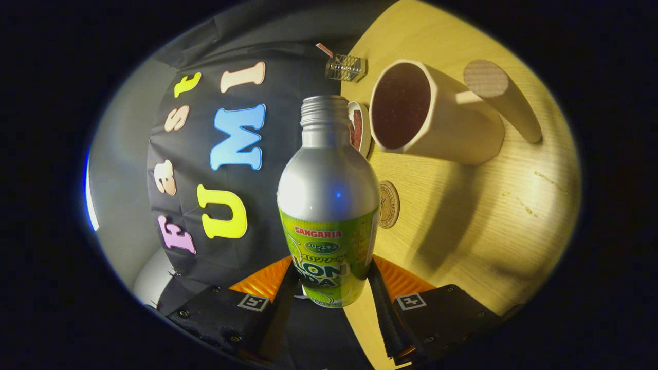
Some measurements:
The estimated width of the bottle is 58 millimeters.
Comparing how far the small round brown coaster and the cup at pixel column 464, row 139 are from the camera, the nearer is the cup.
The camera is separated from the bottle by 80 millimeters.
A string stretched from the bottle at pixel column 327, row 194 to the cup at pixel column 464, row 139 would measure 103 millimeters.
